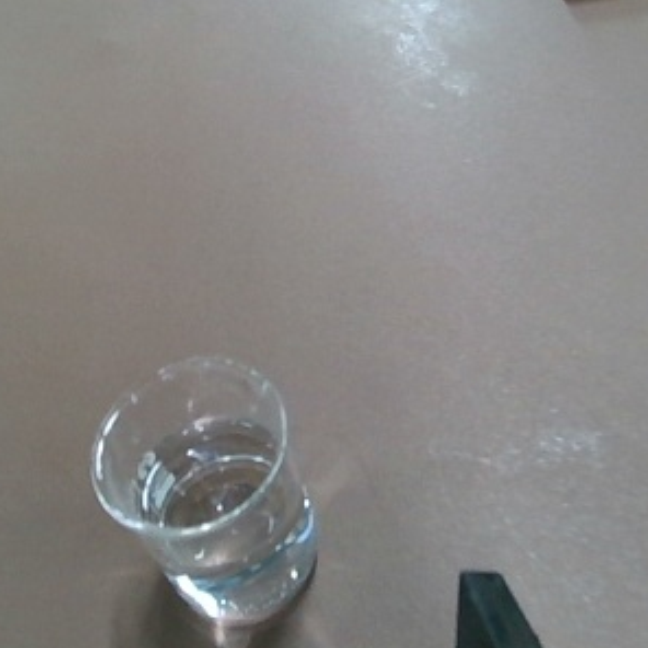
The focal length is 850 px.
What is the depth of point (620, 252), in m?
0.288
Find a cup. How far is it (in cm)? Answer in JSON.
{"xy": [206, 487], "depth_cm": 24.3}
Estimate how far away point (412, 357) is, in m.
0.275
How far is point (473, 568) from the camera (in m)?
0.224
